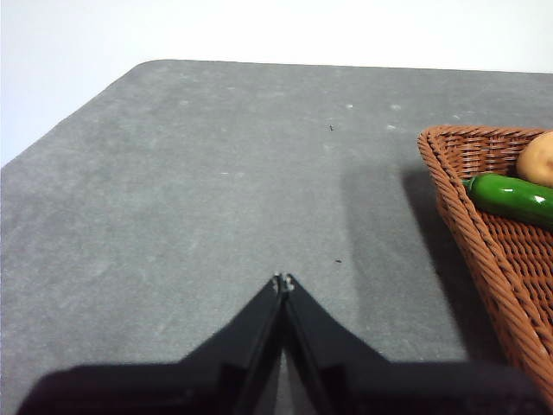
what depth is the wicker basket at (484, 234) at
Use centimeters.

22.9cm.

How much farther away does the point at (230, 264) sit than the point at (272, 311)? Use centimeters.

19.6cm.

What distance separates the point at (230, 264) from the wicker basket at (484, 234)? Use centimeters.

17.4cm.

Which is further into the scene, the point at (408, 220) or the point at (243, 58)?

The point at (243, 58).

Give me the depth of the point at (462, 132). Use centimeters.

35.4cm.

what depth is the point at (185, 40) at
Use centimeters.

71.8cm.

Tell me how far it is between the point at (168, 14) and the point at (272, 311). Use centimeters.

72.8cm.

